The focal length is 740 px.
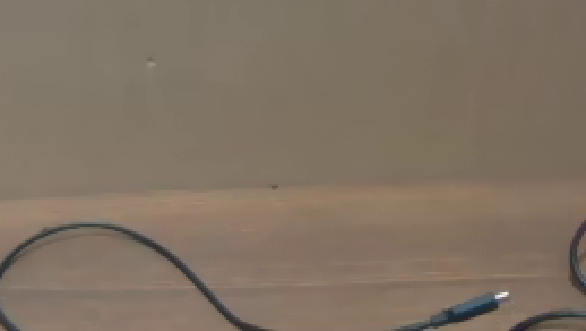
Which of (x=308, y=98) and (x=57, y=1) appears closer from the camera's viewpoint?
(x=57, y=1)

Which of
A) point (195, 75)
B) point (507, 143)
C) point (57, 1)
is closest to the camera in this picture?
point (57, 1)

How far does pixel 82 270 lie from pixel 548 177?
422 mm

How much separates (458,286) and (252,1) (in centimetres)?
26.9

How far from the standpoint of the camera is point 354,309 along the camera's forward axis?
1.547 feet

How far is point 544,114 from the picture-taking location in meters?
0.67

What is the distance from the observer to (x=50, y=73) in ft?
1.91

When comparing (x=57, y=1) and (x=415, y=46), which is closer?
(x=57, y=1)

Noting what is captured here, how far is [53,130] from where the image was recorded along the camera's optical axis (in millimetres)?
599

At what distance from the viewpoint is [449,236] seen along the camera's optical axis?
0.57m

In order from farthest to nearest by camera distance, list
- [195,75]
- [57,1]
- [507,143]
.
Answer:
[507,143], [195,75], [57,1]

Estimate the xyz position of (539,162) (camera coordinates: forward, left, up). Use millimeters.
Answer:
(689, -217, 1)

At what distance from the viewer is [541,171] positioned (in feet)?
2.27

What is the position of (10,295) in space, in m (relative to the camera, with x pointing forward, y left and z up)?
(0.466, 0.188, -0.086)

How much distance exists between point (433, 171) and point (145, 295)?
30.7cm

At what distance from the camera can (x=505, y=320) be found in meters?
0.47

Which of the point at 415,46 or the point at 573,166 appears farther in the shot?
the point at 573,166

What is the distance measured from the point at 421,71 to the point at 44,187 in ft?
1.10

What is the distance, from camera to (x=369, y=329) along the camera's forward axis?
451 mm

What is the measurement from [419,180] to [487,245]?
0.414ft

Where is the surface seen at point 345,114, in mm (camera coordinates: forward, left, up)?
(640, -42, 42)

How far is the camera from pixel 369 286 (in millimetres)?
500

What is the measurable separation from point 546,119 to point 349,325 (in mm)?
317
